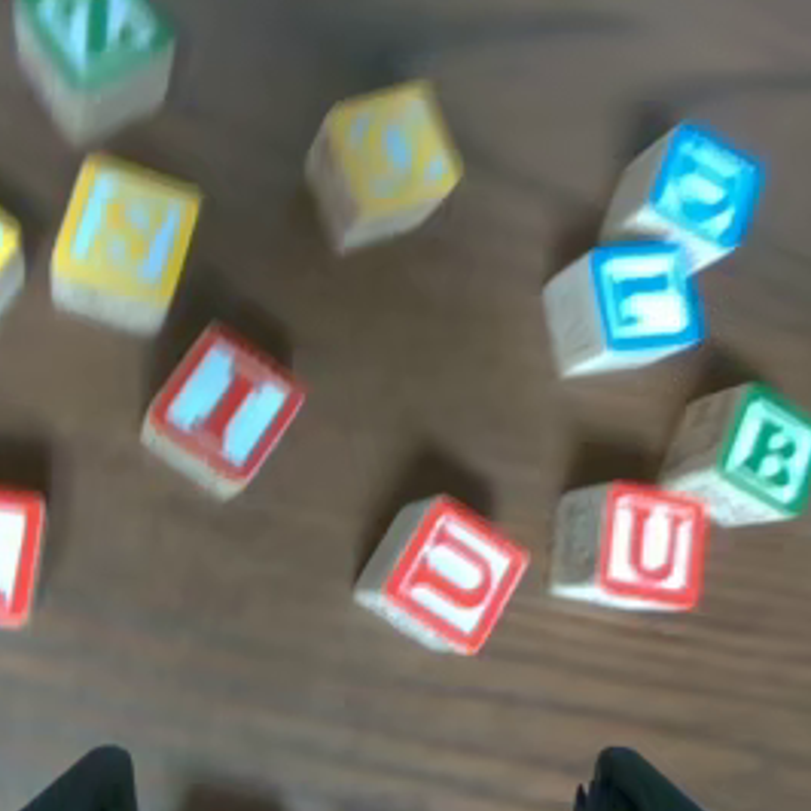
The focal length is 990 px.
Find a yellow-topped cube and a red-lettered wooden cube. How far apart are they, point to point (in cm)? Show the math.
Yellow-topped cube: pixel (382, 166), depth ≈ 26.3 cm
Red-lettered wooden cube: pixel (443, 571), depth ≈ 25.2 cm
Offset across the image ≈ 10.7 cm
Depth offset = 26.3 − 25.2 = 1.1 cm
Straight-line distance = √(offset across the image² + depth offset²) = √(10.7² + 1.1²) = 10.8 cm
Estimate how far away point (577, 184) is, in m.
0.31
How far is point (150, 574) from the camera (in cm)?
26.2
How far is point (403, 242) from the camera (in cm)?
29.4
